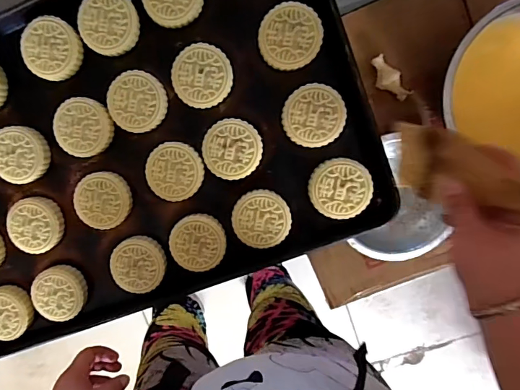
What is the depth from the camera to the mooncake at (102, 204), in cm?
53.2
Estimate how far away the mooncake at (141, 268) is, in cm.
54.1
